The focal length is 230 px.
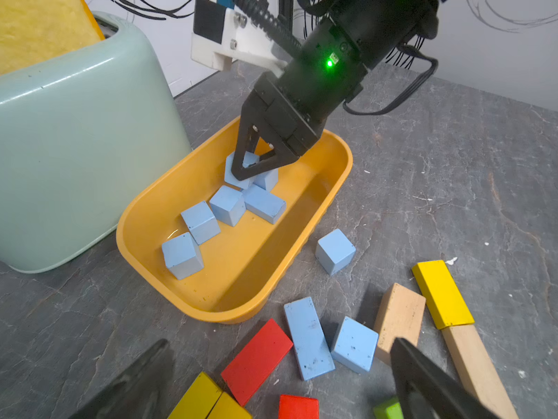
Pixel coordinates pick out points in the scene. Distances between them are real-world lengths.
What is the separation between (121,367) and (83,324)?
0.203 ft

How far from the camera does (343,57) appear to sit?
179mm

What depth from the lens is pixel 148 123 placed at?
0.822 ft

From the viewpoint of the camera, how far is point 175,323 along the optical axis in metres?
0.23

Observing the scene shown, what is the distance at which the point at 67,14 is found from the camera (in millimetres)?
195

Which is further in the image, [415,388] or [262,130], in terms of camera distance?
[262,130]

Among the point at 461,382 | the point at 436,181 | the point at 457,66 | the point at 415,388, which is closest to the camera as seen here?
the point at 415,388

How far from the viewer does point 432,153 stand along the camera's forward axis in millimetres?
367

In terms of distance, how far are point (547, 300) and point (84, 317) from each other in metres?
0.48

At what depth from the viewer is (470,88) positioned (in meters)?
0.48

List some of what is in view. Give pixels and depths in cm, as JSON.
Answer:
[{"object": "table", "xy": [491, 182], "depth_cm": 33.4}, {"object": "red brick", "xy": [255, 359], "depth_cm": 20.0}, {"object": "lone cube", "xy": [335, 250], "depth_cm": 24.2}, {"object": "blue oblong brick", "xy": [309, 337], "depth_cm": 21.0}, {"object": "yellow tray", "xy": [235, 316], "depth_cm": 17.2}]

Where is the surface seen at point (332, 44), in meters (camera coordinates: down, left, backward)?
(-0.118, -0.041, -0.179)

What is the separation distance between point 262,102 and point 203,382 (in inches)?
8.81

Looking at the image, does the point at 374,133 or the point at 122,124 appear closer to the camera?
the point at 122,124

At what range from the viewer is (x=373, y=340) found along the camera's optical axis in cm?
19.5

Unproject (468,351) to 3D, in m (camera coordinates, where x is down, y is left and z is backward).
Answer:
(0.116, -0.166, -0.202)

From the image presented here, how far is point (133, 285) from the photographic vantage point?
9.98 inches

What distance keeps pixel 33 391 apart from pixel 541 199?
0.60 m
